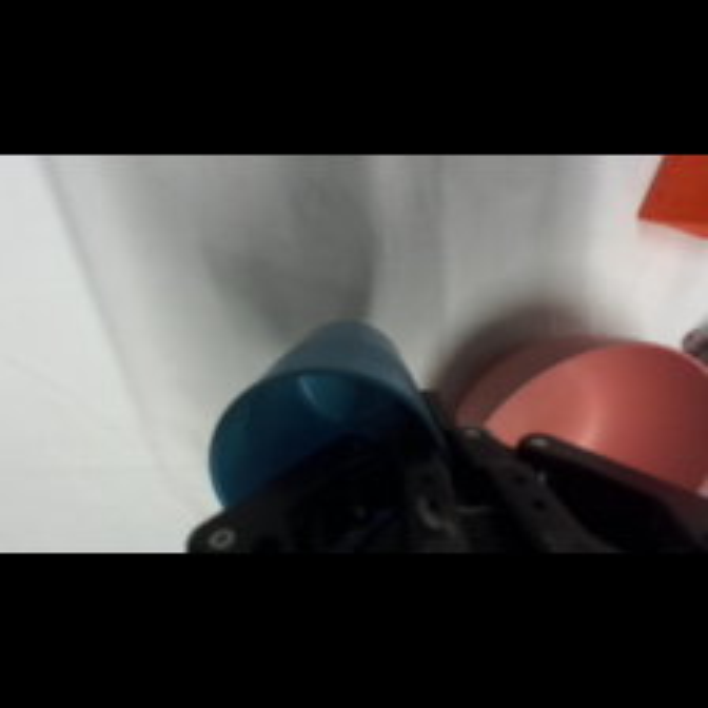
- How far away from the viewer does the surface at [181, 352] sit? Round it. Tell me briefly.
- From the viewpoint of this photo, the surface at [181, 352] is 23 cm away.
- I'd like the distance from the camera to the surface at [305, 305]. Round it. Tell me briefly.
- Seen from the camera, the surface at [305, 305] lies at a depth of 23 cm.
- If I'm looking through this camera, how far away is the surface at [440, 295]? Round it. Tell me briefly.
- The depth of the surface at [440, 295] is 24 cm.
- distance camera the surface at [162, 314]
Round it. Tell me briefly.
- The estimated depth of the surface at [162, 314] from the camera is 22 cm.
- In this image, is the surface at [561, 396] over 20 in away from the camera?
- no
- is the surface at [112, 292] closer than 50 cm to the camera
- yes
